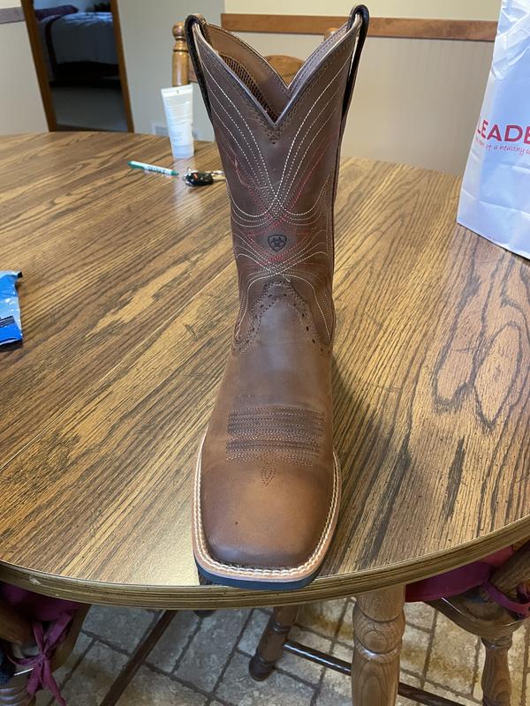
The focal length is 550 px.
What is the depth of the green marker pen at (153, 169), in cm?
119.7
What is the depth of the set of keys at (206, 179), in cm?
113.7
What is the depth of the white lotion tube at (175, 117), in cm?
122.1
